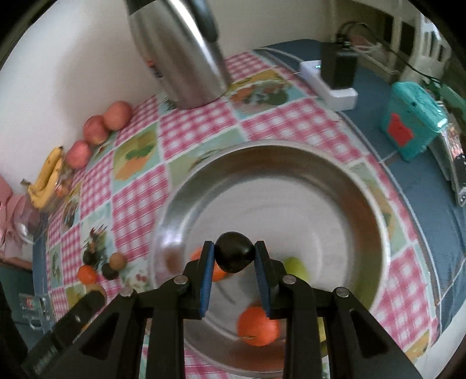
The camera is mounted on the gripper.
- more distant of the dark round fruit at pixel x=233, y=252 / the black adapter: the black adapter
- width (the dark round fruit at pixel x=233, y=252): 2.6cm
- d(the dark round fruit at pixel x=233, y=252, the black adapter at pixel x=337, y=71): 24.2cm
